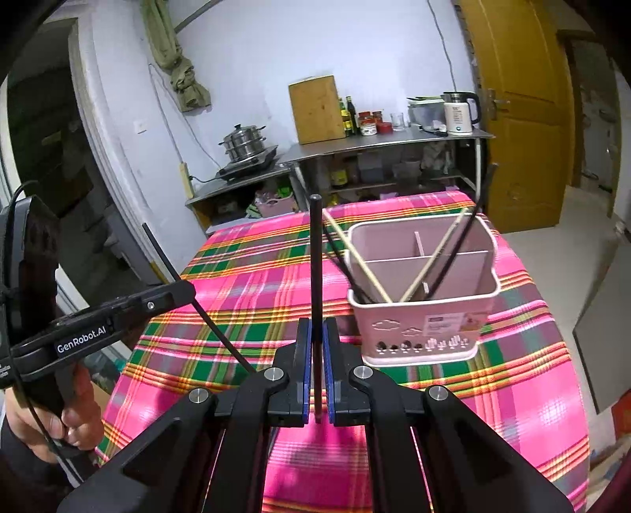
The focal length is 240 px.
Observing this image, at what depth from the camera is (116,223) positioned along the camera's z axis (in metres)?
1.464

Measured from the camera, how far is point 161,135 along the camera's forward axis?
1103mm

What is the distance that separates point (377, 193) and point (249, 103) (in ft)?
3.575

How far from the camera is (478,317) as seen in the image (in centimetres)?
19.2

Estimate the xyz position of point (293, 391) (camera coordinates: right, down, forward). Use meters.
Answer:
(-0.007, 0.042, 0.072)

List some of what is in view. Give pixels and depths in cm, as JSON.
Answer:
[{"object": "plaid tablecloth", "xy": [236, 284], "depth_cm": 47.8}, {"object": "pink divided utensil holder", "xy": [424, 327], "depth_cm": 21.5}]

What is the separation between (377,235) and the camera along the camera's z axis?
26.8 cm

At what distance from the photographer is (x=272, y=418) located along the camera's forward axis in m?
0.064

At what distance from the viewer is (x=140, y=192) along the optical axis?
1.024 meters

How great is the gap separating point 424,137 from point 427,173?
0.367 m

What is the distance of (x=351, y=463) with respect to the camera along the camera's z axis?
184 millimetres

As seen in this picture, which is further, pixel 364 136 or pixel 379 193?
pixel 379 193

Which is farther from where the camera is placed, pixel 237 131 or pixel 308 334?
pixel 237 131

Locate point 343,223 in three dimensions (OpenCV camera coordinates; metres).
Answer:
(0.068, -0.096, 0.556)

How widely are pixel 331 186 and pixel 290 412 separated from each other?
1.603 metres

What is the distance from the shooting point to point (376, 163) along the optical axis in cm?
142.8

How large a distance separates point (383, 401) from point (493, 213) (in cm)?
169.3

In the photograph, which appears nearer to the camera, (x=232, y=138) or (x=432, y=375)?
(x=432, y=375)
